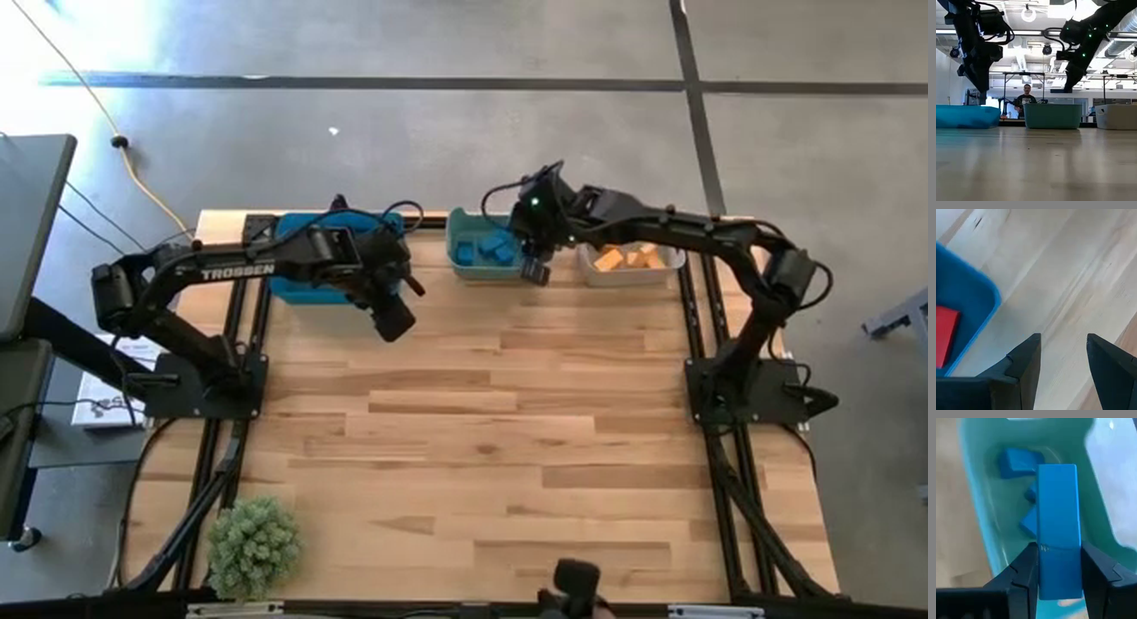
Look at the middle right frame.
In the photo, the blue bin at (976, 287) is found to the left of the gripper.
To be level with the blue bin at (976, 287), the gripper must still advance 99 mm.
